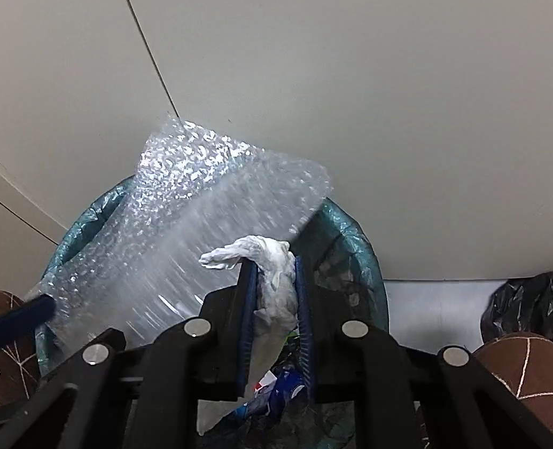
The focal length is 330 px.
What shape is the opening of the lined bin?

Round

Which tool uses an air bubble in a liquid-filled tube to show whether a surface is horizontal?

A spirit level

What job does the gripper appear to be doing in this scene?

It seems to be putting a crumpled white item into a lined trash bin, or taking it out.

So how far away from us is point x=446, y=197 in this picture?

12.3 inches

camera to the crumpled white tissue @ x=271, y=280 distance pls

4.6 inches

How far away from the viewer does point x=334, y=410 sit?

7.9 inches

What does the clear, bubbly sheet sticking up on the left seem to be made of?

It seems to be made of plastic bubble wrap.

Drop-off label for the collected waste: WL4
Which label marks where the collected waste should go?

The collected waste should go to WL4.

